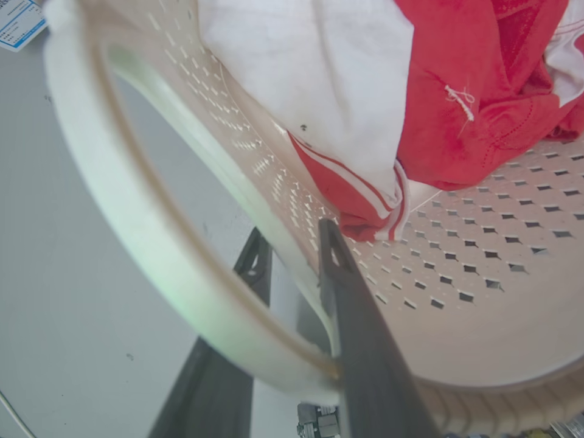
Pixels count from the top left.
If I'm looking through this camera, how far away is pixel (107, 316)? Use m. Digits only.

0.49

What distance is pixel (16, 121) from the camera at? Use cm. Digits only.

45

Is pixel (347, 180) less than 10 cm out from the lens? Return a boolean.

false

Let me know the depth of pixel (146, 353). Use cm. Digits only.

50

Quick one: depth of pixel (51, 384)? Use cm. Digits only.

50

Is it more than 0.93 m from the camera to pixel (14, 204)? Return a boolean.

false

